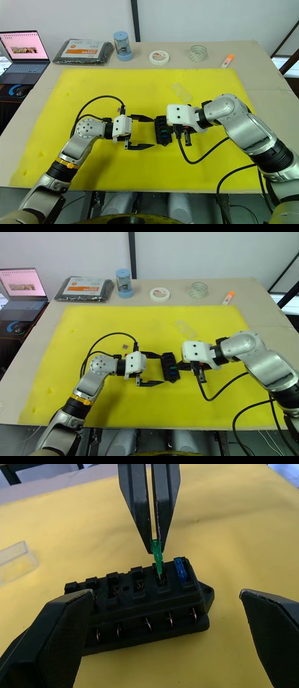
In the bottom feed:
the small black plastic fuse box at [147, 607] depth estimate (mm):
129
depth to pixel [43, 571] (mm):
225
pixel [291, 622] camera range (mm):
67
camera range to pixel [207, 589] (mm):
152
